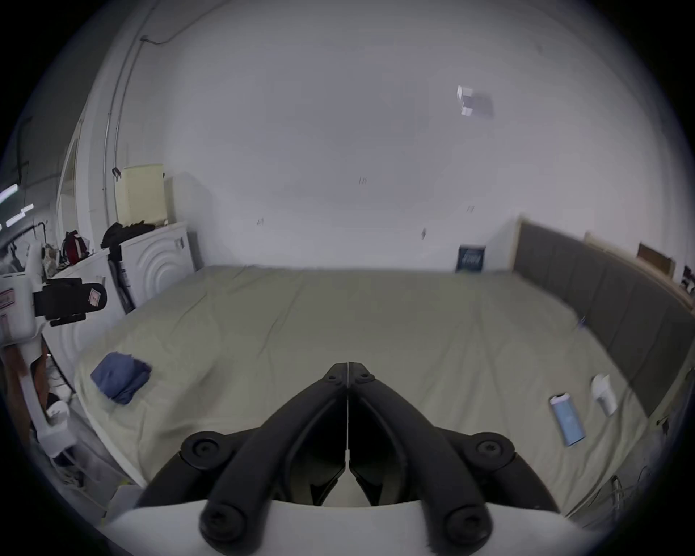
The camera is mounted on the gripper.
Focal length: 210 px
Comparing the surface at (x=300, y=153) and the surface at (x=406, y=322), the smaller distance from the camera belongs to the surface at (x=406, y=322).
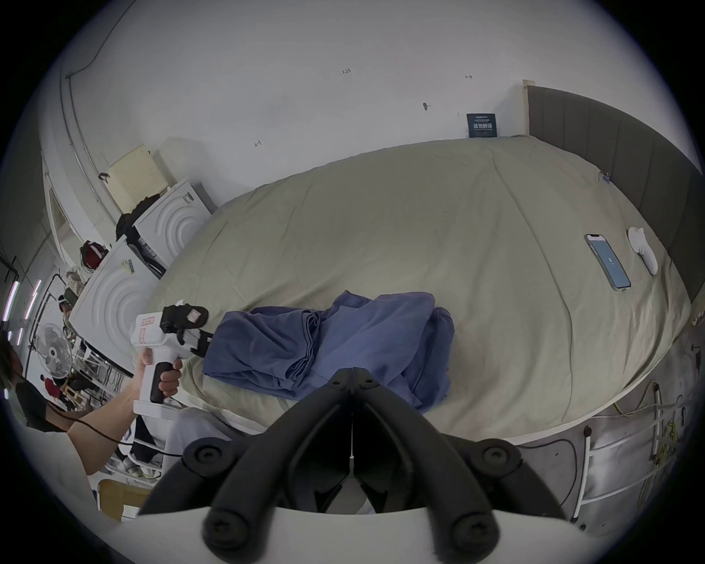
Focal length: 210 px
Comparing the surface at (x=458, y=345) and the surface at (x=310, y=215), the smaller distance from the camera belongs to the surface at (x=458, y=345).
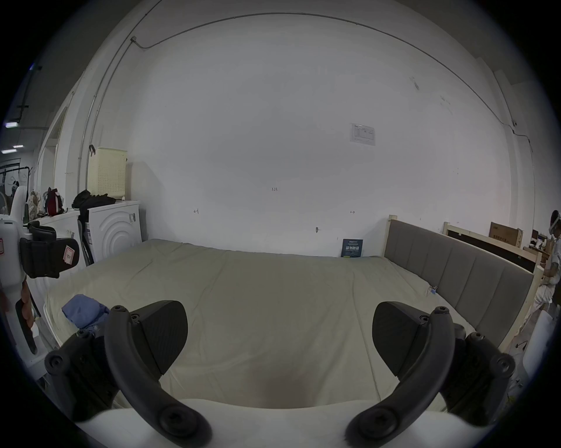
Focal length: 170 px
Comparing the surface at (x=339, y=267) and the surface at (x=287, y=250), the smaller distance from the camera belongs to the surface at (x=339, y=267).
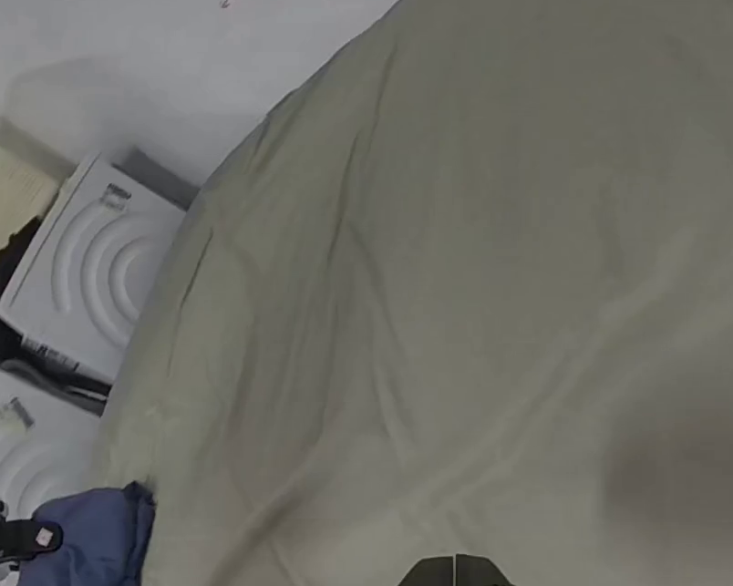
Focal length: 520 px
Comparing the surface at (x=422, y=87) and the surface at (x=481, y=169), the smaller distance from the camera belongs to the surface at (x=481, y=169).
